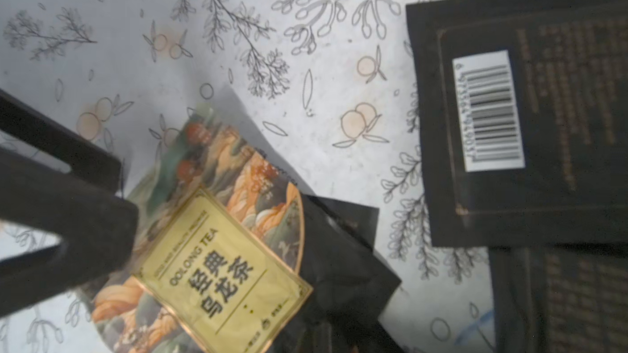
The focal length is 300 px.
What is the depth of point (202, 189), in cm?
10.1
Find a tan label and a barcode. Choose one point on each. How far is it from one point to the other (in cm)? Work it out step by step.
Tan label: at (234, 294), depth: about 9.7 cm
Barcode: at (492, 149), depth: about 9.2 cm
Difference in the image plane: about 9.2 cm
Depth difference = 9.7 - 9.2 = 0.5 cm
Total distance = sqrt(difference in the image plane^2 + depth difference^2) = sqrt(9.2^2 + 0.5^2) = 9.2 cm
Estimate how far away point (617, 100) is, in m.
0.088
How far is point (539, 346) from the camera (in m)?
0.077
